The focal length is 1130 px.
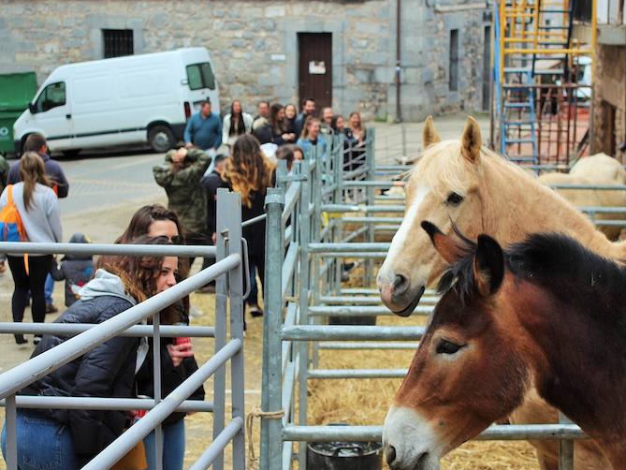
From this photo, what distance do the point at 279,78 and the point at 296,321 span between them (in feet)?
80.0

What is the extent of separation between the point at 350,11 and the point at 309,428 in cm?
2616

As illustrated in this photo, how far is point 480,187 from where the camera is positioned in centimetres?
480

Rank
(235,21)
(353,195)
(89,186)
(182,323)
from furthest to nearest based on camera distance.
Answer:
(235,21) > (89,186) > (353,195) > (182,323)

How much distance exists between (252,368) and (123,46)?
75.1 feet

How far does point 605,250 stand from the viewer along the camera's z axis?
4.32 m

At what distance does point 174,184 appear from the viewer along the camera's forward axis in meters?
11.7

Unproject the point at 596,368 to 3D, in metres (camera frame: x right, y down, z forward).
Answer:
(0.78, 0.37, 3.09)

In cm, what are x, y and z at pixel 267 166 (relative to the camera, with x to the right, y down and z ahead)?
(-40, -60, 994)

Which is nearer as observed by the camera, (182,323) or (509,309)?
(509,309)

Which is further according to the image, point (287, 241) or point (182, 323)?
point (287, 241)

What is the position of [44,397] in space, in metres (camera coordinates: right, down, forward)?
(-0.84, 0.51, 3.51)

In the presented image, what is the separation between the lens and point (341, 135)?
1263cm

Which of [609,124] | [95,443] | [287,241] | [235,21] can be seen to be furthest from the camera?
[235,21]

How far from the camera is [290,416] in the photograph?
5.54 m

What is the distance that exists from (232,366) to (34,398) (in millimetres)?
654

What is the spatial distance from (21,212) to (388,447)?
22.0 ft

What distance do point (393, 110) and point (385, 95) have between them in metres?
0.45

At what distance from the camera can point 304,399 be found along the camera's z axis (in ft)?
20.7

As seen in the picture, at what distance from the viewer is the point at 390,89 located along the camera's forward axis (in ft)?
97.0

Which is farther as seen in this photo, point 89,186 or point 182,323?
point 89,186

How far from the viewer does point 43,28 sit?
3031 centimetres

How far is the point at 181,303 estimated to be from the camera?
174 inches
